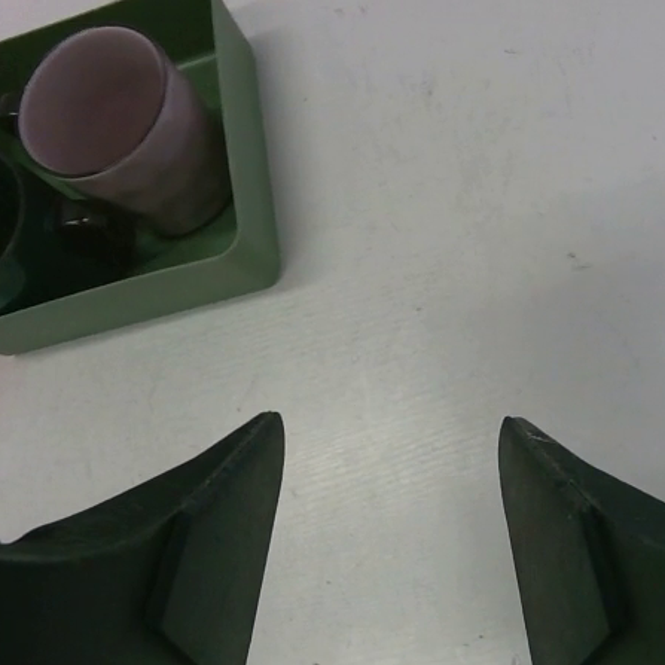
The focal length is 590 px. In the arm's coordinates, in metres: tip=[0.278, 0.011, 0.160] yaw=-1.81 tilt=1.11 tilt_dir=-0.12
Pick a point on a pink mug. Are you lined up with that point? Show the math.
Pink mug: at (110, 118)
Going straight down, the gripper lands at: (464, 462)
Offset right in the image: about -0.174 m
Offset up in the image: about 0.176 m
Image right, in the arm's axes = (cos(yaw), sin(yaw)) = (cos(-1.81), sin(-1.81)) = (-0.237, -0.972)
Image up, in the arm's axes = (-sin(yaw), cos(yaw)) = (0.972, -0.237)
Move = offset right * image right + offset up * image up = -0.174 * (-0.237, -0.972) + 0.176 * (0.972, -0.237) = (0.212, 0.127) m
New position = tip + move = (0.278, 0.011) + (0.212, 0.127) = (0.490, 0.138) m
Length of the move = sqrt(0.212^2 + 0.127^2) = 0.247 m
Lined up (within 0.02 m)? 0.247 >= 0.02, so no
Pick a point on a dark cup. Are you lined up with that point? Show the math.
Dark cup: at (11, 244)
Going straight down, the gripper lands at: (464, 462)
Offset right in the image: about -0.212 m
Offset up in the image: about 0.103 m
Image right, in the arm's axes = (cos(yaw), sin(yaw)) = (cos(-1.81), sin(-1.81)) = (-0.237, -0.972)
Image up, in the arm's axes = (-sin(yaw), cos(yaw)) = (0.972, -0.237)
Move = offset right * image right + offset up * image up = -0.212 * (-0.237, -0.972) + 0.103 * (0.972, -0.237) = (0.150, 0.182) m
New position = tip + move = (0.278, 0.011) + (0.150, 0.182) = (0.428, 0.193) m
Length of the move = sqrt(0.150^2 + 0.182^2) = 0.236 m
Lined up (within 0.02 m)? 0.236 >= 0.02, so no
